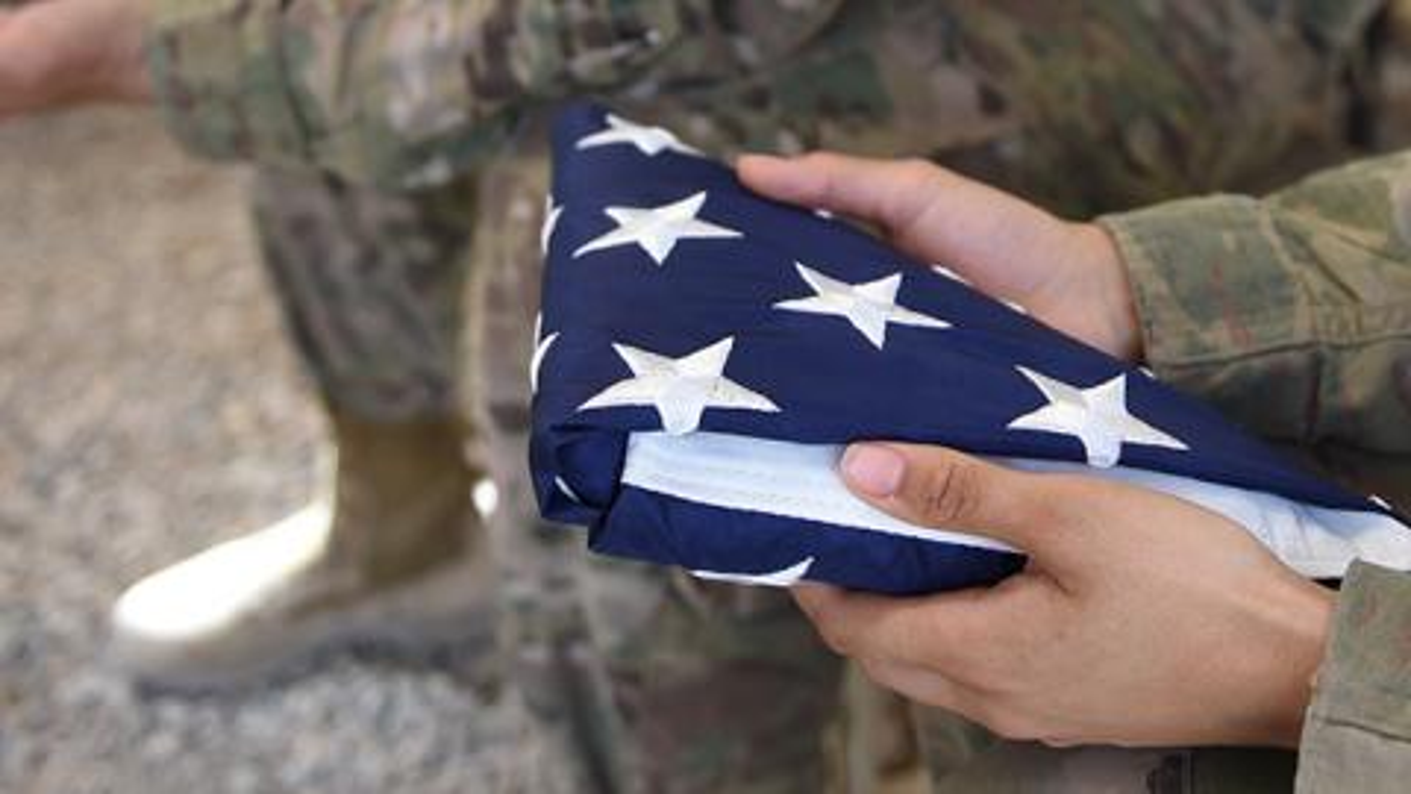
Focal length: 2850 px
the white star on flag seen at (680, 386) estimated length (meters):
0.07
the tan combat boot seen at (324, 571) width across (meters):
0.09
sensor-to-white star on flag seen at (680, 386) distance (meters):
1.02
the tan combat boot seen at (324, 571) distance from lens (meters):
1.79
